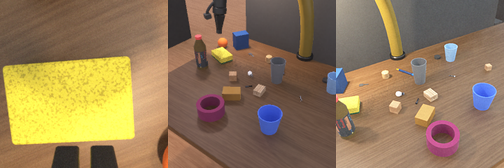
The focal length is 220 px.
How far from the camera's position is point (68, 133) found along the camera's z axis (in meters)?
0.192

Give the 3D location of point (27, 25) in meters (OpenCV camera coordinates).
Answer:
(-0.056, -0.058, 0.219)

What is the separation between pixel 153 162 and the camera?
222 millimetres

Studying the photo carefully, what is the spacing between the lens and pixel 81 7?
0.690ft

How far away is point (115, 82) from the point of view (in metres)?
0.181

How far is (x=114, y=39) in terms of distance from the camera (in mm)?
211

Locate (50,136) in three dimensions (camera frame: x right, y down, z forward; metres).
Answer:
(-0.030, 0.046, 0.194)

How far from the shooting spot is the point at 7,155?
0.239 metres

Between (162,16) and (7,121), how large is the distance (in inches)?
7.40

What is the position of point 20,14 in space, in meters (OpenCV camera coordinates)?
(-0.062, -0.069, 0.218)

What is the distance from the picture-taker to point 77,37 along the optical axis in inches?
8.45

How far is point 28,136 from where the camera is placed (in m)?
0.196

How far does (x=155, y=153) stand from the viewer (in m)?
0.221
